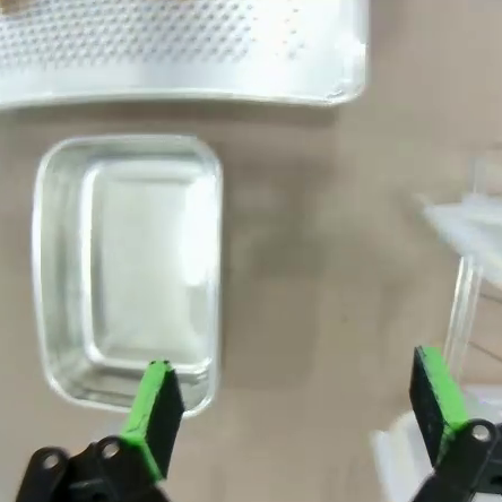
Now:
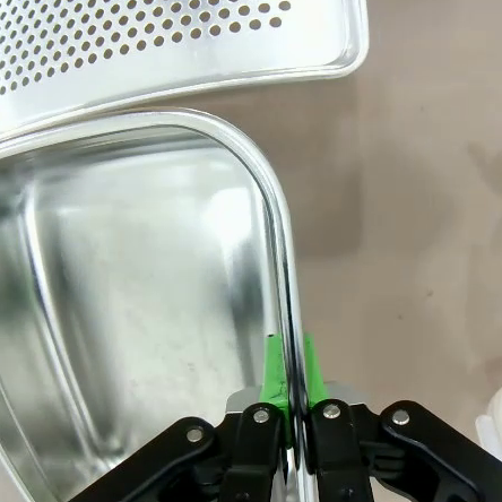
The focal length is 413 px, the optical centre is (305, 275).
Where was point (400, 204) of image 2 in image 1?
[326, 234]
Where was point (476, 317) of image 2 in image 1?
[387, 348]
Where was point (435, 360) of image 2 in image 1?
[345, 384]
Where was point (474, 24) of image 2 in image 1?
[415, 87]
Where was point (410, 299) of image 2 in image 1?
[326, 322]
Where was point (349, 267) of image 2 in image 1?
[274, 285]
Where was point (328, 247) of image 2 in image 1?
[257, 263]
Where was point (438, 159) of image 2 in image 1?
[365, 200]
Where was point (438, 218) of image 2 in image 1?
[358, 252]
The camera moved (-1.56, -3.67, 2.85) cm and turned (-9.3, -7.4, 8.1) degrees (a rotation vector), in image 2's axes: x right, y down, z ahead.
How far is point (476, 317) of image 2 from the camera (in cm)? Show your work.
Same point in image 1: (387, 348)
Lens distortion: too large to triangulate
Depth by eye ≈ 28.2 cm
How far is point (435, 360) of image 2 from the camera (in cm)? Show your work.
Same point in image 1: (345, 384)
Lens distortion: too large to triangulate
Depth by eye ≈ 29.3 cm
